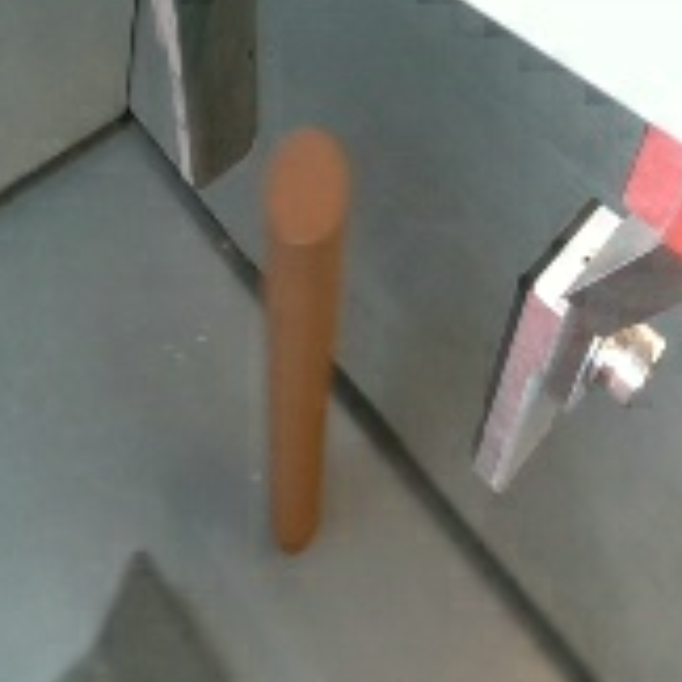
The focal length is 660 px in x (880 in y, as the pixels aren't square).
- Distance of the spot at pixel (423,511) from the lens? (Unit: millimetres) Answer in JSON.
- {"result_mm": 307}
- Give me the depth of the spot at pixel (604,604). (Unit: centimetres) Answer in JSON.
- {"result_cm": 26.8}
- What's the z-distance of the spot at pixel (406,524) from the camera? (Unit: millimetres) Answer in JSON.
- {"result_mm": 303}
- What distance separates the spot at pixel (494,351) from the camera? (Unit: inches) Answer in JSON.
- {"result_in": 11.6}
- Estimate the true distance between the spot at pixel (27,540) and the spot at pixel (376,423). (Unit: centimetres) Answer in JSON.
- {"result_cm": 16.8}
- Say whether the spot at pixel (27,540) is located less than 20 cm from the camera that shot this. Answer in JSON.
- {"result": false}
